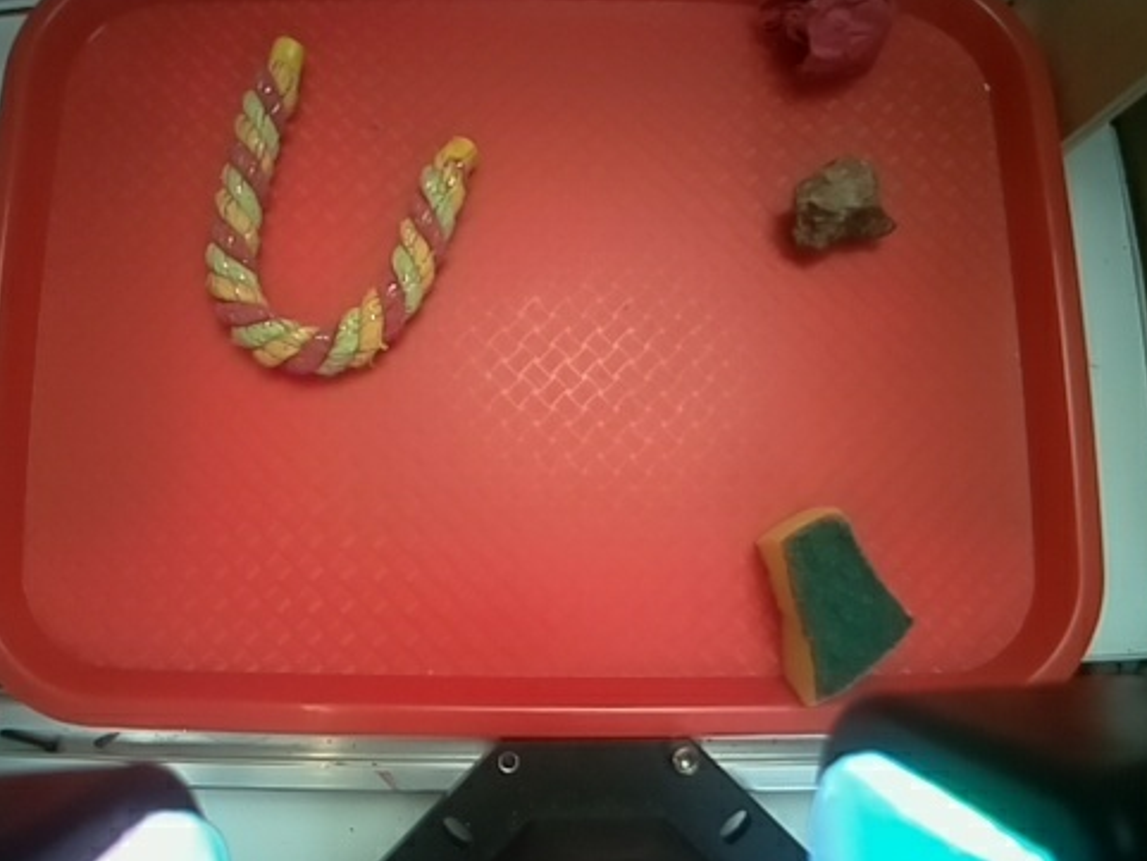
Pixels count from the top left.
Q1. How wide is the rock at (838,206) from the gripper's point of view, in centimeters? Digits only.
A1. 3.2

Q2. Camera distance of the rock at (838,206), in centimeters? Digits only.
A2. 28.0

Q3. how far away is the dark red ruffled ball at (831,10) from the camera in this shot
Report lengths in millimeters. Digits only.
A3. 285

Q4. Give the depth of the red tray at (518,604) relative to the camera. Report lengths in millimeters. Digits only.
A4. 284

